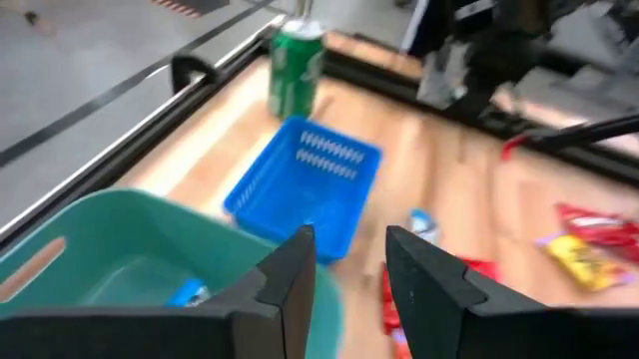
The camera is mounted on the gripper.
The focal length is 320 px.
1. Determine if the end effector, advanced 30 centimeters along its pointing direction, would still be short of the blue bin at pixel (x=305, y=184).
no
2. Which horizontal and vertical shift centers the end effector on the light-blue candy at pixel (x=188, y=292)? Use a full sentence.
To point right at the light-blue candy at pixel (x=188, y=292), I need to shift 11.6 centimeters to the left and 11.3 centimeters down.
3. Along the gripper's pointing direction, would the light-blue candy at pixel (x=188, y=292) lie beyond a 5 centimeters advance?
yes
4. How far must the arm move sideways so the gripper is aligned with the blue bin at pixel (x=305, y=184)? Use a full sentence.
Seen from the wrist camera, the blue bin at pixel (x=305, y=184) is offset from the fingertips by 3.1 centimeters to the left.
